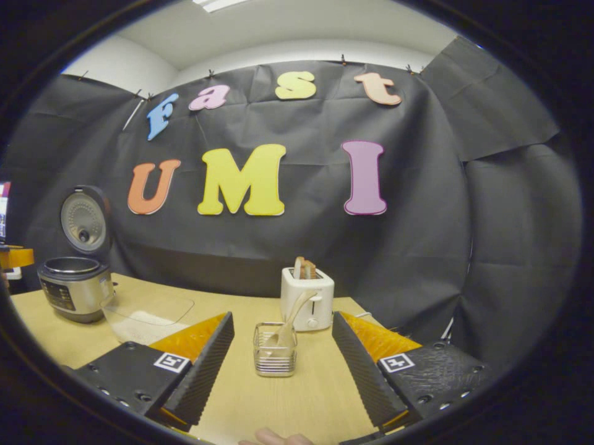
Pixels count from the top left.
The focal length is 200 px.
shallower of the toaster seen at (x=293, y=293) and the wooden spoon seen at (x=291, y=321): The wooden spoon.
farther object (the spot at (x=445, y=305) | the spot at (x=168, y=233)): The spot at (x=168, y=233).
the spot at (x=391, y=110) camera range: 66.8 centimeters.
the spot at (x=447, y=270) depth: 57.5 centimeters.
